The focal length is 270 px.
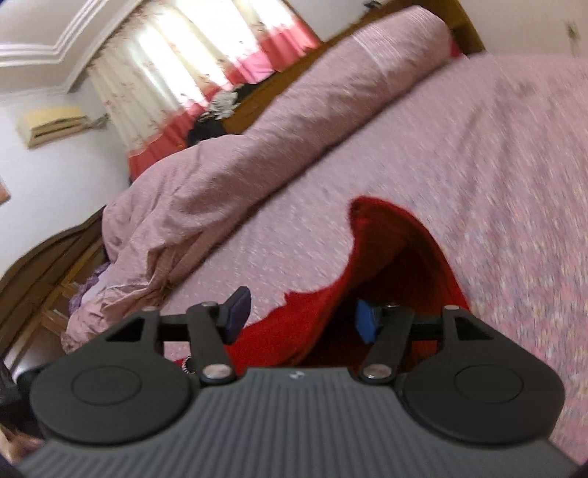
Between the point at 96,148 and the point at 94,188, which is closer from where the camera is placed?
the point at 94,188

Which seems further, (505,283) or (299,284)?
(299,284)

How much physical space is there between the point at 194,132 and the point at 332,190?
2137 millimetres

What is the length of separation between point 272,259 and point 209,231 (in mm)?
265

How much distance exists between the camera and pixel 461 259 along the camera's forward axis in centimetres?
19.1

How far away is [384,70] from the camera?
1.749 feet

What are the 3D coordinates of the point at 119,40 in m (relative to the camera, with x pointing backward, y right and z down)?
(-1.846, -1.834, -1.921)

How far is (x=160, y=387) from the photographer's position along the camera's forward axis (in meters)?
0.047

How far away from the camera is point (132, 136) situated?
2238 millimetres

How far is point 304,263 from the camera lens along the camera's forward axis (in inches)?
14.14

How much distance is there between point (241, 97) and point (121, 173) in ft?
4.569

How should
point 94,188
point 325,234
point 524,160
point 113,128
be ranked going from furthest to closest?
point 113,128 → point 94,188 → point 325,234 → point 524,160

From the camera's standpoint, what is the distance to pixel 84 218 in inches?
63.93

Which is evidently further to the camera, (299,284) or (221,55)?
(221,55)

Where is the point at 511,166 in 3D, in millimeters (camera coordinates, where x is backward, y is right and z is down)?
(-206, 212, -62)

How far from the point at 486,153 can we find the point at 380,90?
379 mm

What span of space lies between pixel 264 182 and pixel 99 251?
157.7cm

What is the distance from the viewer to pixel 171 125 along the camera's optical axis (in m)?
2.265

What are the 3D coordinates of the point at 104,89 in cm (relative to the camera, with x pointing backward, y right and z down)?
(-202.8, -199.8, -143.9)

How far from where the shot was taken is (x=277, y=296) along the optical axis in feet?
1.142

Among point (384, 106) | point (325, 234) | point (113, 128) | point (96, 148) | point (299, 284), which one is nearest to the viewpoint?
point (299, 284)

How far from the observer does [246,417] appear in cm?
4.3

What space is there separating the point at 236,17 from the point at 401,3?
1469 mm
